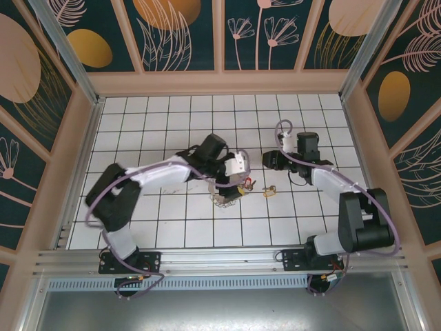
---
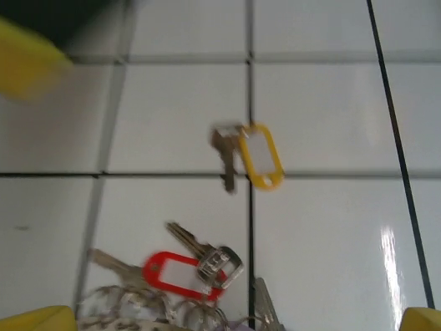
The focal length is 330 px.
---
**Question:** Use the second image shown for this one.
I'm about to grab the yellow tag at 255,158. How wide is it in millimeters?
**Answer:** 24

